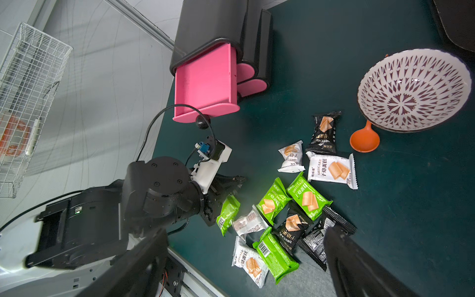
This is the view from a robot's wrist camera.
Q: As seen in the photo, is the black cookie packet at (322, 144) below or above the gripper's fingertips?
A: above
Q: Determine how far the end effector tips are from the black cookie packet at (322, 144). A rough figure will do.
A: approx 28 cm
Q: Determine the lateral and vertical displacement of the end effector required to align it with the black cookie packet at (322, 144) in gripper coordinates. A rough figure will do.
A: right: 15 cm; down: 5 cm
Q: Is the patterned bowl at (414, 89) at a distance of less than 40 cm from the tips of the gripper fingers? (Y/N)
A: Y
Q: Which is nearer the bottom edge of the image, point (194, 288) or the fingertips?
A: point (194, 288)
